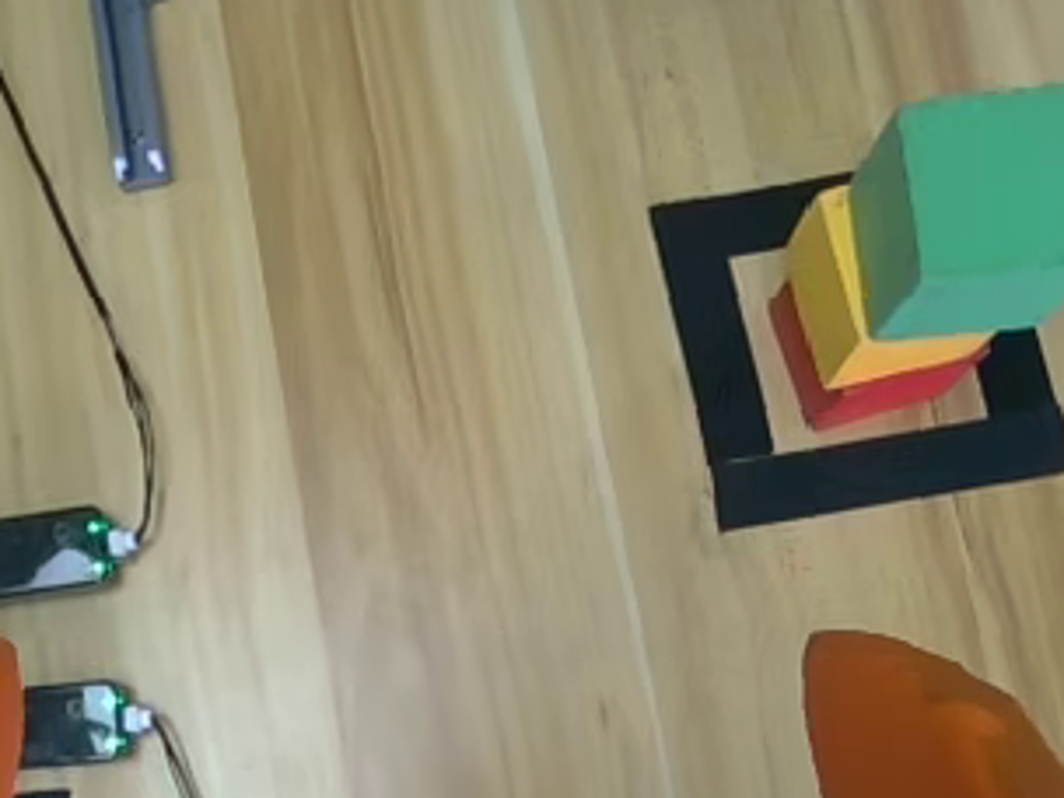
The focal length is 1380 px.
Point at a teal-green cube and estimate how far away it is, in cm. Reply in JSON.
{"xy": [978, 194], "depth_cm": 28.4}
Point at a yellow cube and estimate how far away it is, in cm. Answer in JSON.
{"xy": [824, 253], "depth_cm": 33.3}
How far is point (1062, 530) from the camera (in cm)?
39.1
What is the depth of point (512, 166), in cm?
41.9
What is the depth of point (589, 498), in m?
0.40
